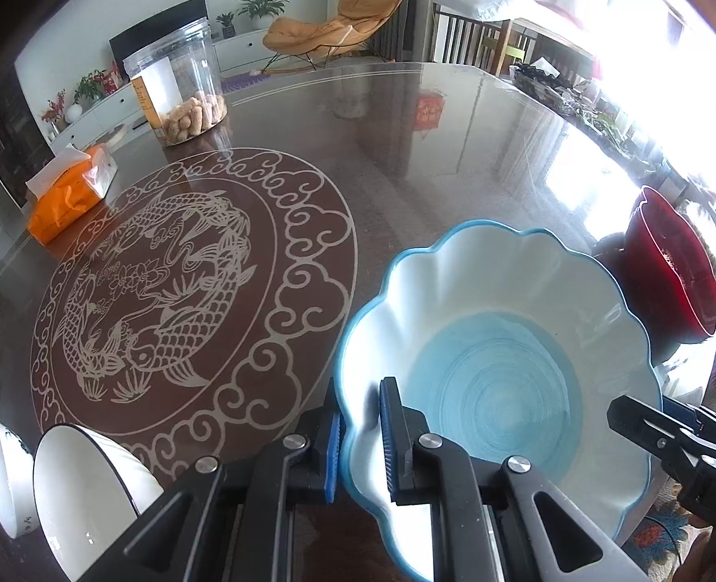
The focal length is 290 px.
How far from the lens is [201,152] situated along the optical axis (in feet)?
0.874

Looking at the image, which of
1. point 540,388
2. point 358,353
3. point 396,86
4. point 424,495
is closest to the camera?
point 424,495

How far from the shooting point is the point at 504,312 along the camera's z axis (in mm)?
151

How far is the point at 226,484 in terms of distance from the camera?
6.0 cm

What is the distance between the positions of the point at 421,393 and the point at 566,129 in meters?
0.505

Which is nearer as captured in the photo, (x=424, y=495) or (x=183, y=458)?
(x=424, y=495)

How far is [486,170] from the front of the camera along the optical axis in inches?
9.50

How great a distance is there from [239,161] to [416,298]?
9.03 inches

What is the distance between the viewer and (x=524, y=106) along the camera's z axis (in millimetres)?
359

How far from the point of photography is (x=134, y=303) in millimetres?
170

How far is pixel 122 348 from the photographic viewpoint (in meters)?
0.153

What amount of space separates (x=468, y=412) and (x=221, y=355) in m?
0.141

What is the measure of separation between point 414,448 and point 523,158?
32.3cm

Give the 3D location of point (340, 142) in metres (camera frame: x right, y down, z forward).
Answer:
(-0.018, -0.148, 0.258)

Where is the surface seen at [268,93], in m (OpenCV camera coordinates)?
(-0.135, -0.303, 0.346)

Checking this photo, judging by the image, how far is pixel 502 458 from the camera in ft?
0.386

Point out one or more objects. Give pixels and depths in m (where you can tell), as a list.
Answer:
- blue bowl (494,366): 0.139 m
- glass table (428,146)

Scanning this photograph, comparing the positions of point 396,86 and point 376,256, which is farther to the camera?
point 396,86
